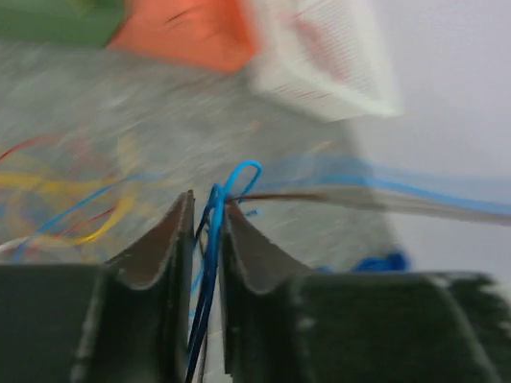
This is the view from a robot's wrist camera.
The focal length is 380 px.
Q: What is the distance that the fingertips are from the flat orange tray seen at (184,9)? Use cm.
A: Approx. 39.8 cm.
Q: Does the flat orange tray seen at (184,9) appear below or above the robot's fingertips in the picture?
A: Above.
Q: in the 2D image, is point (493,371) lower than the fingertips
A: Yes.
